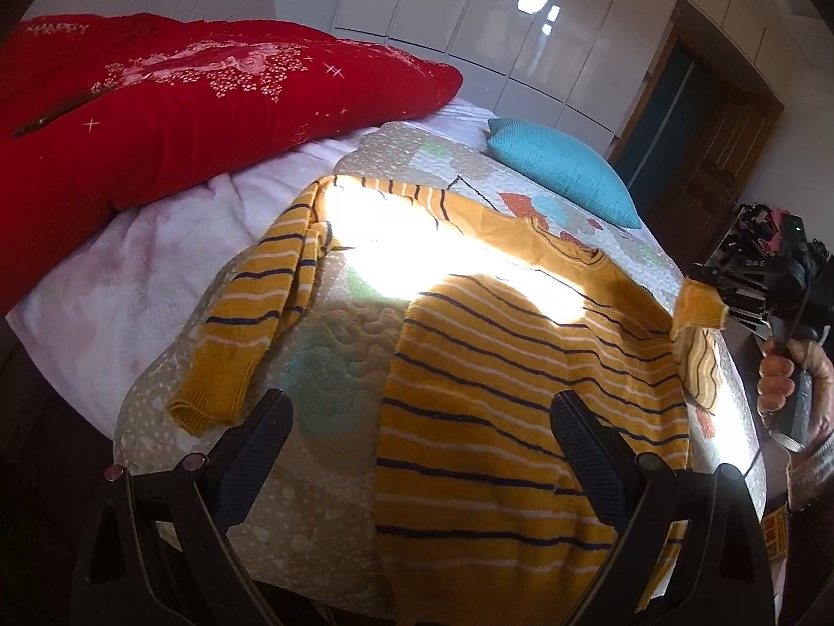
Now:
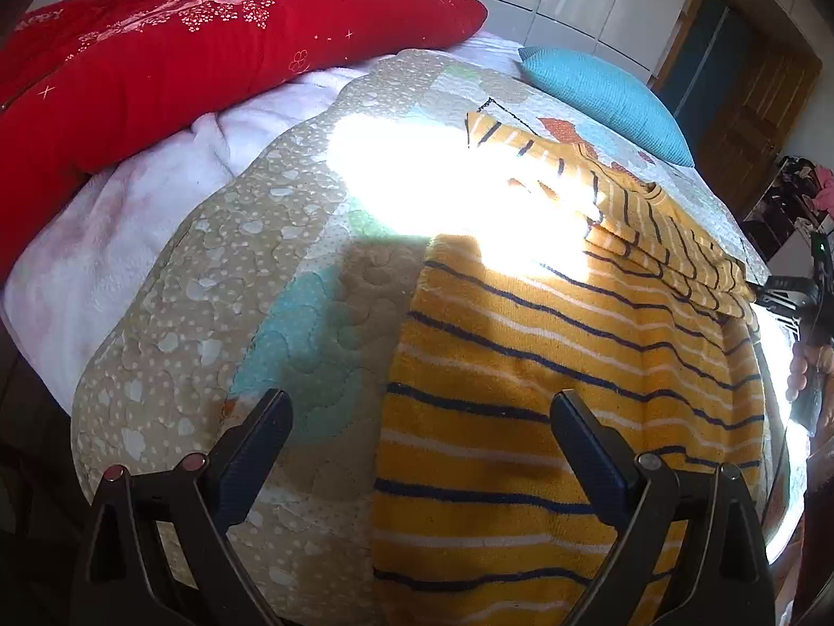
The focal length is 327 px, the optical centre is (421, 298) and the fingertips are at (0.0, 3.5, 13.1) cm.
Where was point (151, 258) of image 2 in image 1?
[191, 298]
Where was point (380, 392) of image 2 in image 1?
[378, 403]
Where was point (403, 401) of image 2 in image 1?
[393, 409]
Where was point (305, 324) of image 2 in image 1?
[324, 358]
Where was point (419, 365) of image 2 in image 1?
[403, 387]
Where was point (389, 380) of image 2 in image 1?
[384, 395]
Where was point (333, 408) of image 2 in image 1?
[347, 413]
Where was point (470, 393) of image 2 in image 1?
[437, 406]
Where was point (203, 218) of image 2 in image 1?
[234, 272]
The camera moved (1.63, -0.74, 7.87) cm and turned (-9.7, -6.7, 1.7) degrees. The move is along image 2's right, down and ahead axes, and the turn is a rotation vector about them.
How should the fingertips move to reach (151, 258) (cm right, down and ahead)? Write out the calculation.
In image 1: (191, 298)
Lens distortion: too large to triangulate
Depth ≈ 16.5 cm
Right of the camera ≈ -18.4 cm
Down from the camera ≈ -2.7 cm
Offset = (right, down, depth) - fingertips = (-18.4, -2.7, 16.5) - (0.0, 3.5, 13.1) = (-18.4, -6.2, 3.4) cm
If I closed now, would that point be between the fingertips? no
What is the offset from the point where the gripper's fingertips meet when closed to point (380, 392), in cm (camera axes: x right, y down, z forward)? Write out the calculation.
In image 1: (378, 403)
Lens distortion: too large to triangulate
Depth ≈ 14.7 cm
Right of the camera ≈ -1.9 cm
Down from the camera ≈ 4.4 cm
Offset = (right, down, depth) - fingertips = (-1.9, 4.4, 14.7) - (0.0, 3.5, 13.1) = (-1.9, 0.9, 1.6) cm
If I closed now, would that point be between the fingertips? maybe
